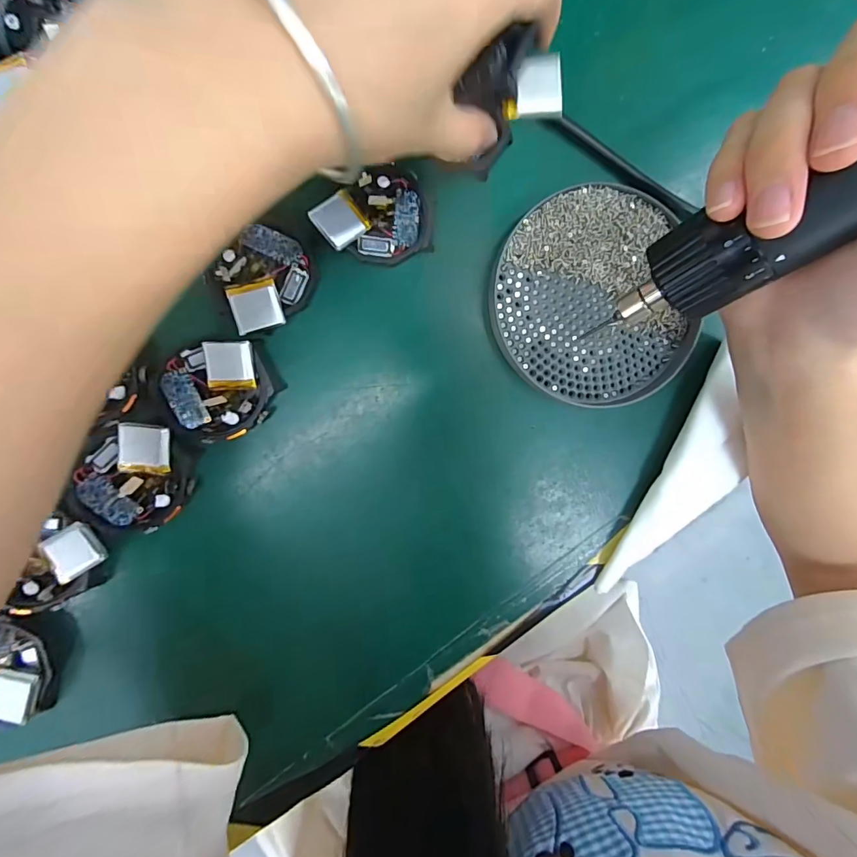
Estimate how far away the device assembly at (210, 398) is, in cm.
21.5
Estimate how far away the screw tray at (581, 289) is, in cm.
23.9
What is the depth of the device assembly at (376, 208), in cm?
22.3
